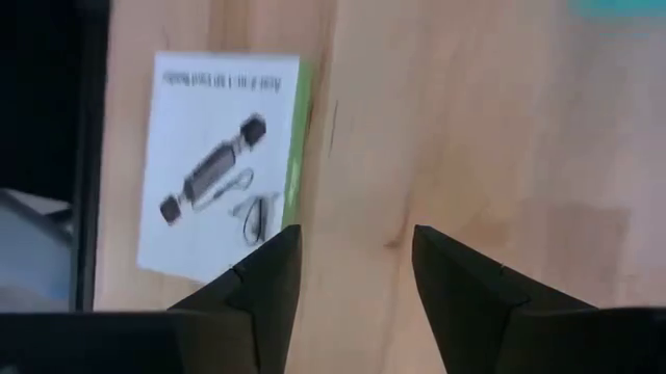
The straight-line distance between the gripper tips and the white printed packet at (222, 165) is 0.096 m.
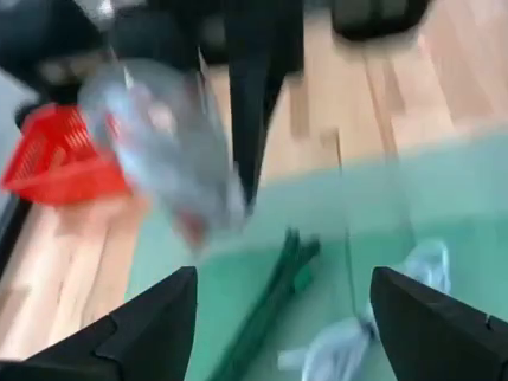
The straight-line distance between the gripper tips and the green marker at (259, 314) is 0.157 m.
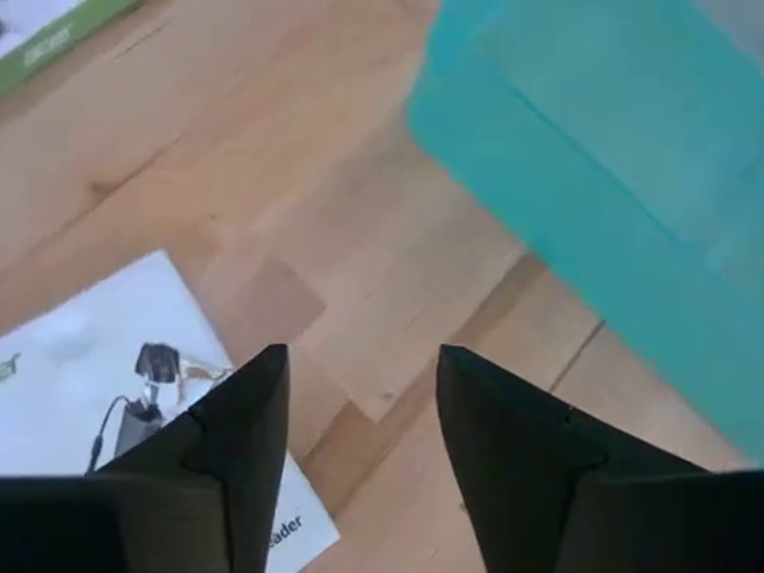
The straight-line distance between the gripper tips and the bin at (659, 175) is 0.208 m.
